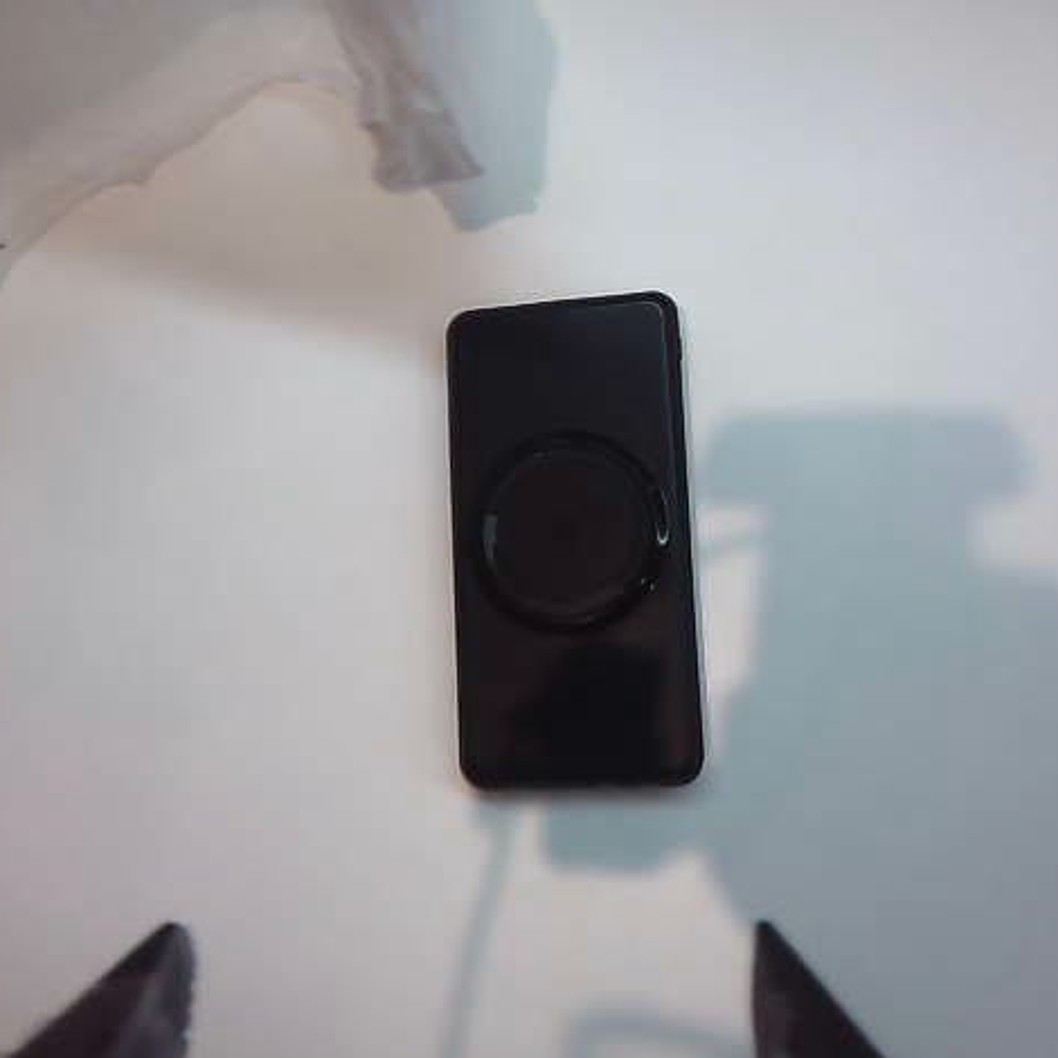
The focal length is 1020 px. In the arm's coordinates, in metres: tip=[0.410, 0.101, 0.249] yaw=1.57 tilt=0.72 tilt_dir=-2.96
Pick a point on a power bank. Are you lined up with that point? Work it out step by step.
Power bank: pixel (575, 543)
Where the gripper would land if lowered straight down: (646, 780)
Gap right in the picture ≈ -0.020 m
Gap up in the picture ≈ 0.065 m
Picture right, in the arm's axes = (cos(yaw), sin(yaw)) = (cos(1.57), sin(1.57)) = (0.001, 1.000)
Picture up, in the arm's axes = (-sin(yaw), cos(yaw)) = (-1.000, 0.001)
Move = gap right · picture right + gap up · picture up = -0.020 · (0.001, 1.000) + 0.065 · (-1.000, 0.001) = (-0.065, -0.020) m
New position = tip + move = (0.410, 0.101) + (-0.065, -0.020) = (0.345, 0.081) m
Distance to move = √((-0.065)² + (-0.020)²) = 0.068 m
Lined up (within 0.02 m)? 0.068 ≥ 0.02, so no
